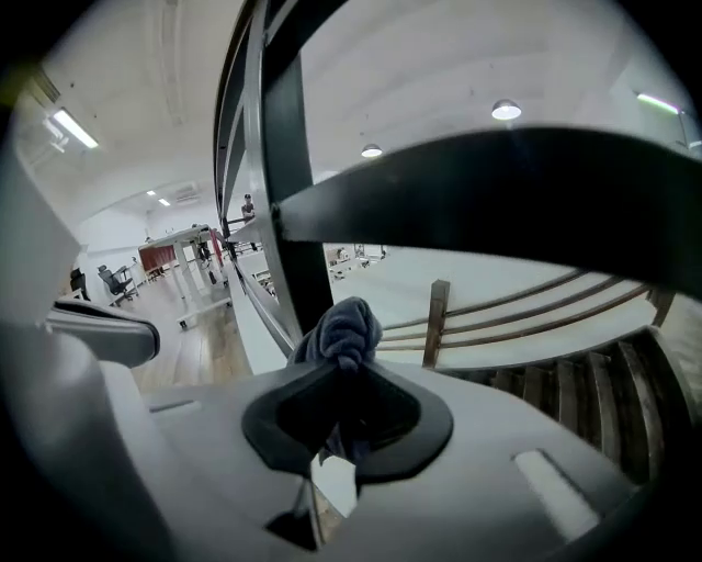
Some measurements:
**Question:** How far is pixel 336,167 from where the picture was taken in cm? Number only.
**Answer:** 458.1

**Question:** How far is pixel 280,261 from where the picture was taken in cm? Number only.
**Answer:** 11.8

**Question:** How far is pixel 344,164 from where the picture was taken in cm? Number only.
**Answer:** 468.0

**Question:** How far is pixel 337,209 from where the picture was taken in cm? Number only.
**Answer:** 6.8

